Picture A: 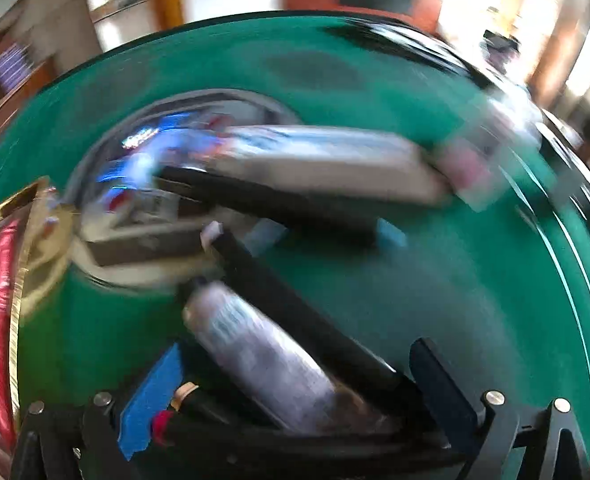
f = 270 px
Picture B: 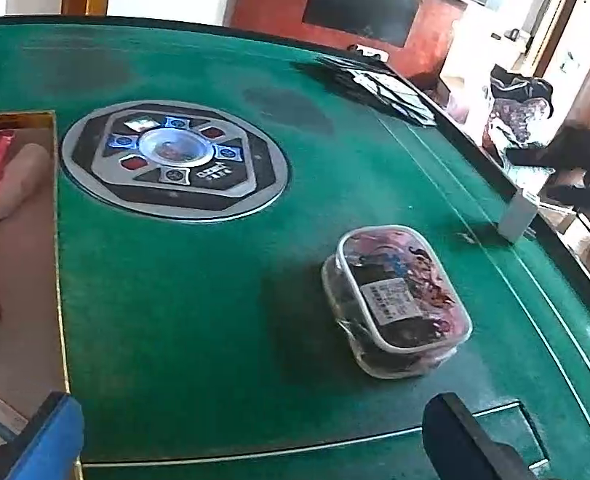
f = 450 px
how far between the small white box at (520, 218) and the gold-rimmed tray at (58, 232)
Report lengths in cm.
40.2
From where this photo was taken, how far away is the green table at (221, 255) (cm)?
28.3
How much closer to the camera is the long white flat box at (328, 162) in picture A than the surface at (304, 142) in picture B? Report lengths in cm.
30.5
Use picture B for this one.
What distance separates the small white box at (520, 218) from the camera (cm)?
40.6
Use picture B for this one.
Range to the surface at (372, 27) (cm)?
182.6
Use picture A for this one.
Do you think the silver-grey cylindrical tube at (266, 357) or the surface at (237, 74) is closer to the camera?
silver-grey cylindrical tube at (266, 357)
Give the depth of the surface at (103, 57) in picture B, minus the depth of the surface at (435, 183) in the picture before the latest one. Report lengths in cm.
35.4
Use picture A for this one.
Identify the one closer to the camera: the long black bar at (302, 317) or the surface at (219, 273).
long black bar at (302, 317)
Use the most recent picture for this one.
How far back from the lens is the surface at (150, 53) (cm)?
53.7
